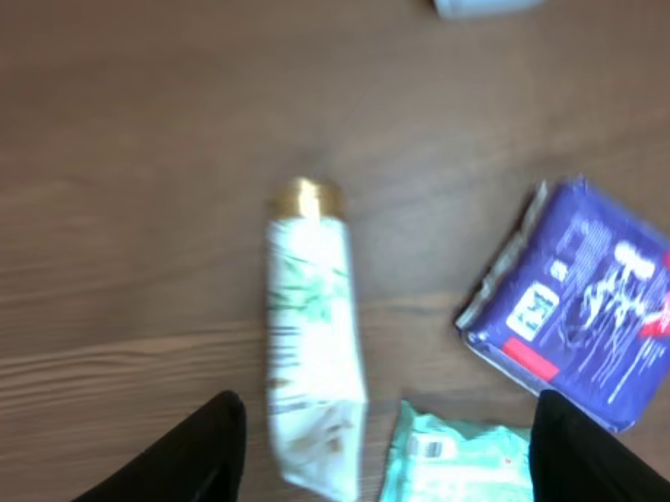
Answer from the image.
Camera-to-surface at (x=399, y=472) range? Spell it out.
thirty-four centimetres
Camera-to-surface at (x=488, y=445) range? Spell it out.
thirty-two centimetres
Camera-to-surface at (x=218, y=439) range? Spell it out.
eight centimetres
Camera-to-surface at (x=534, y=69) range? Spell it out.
thirty-six centimetres
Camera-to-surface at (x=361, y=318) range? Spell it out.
thirty-five centimetres
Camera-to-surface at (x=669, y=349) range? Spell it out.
twenty-nine centimetres
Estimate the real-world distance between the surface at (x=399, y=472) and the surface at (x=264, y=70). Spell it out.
thirty-one centimetres
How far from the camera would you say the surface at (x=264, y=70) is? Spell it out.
thirty-six centimetres
